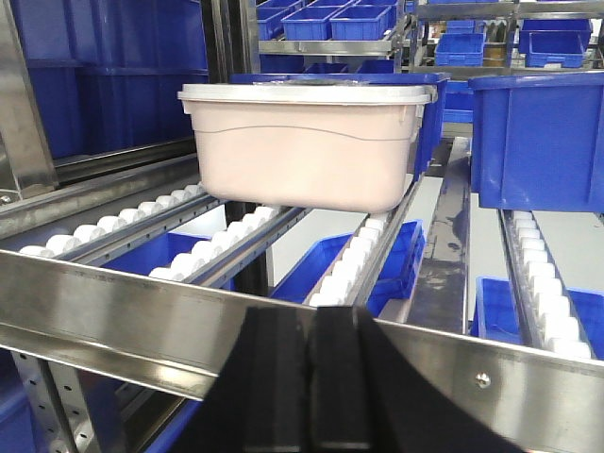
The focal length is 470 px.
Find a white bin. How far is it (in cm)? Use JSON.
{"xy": [306, 142], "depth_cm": 55.0}
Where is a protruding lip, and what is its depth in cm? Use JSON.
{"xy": [302, 93], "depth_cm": 52.0}
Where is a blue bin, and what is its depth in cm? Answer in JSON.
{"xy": [543, 142], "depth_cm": 57.4}
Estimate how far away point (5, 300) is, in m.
0.416
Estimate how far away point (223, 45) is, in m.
1.053
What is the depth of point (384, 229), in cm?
55.3
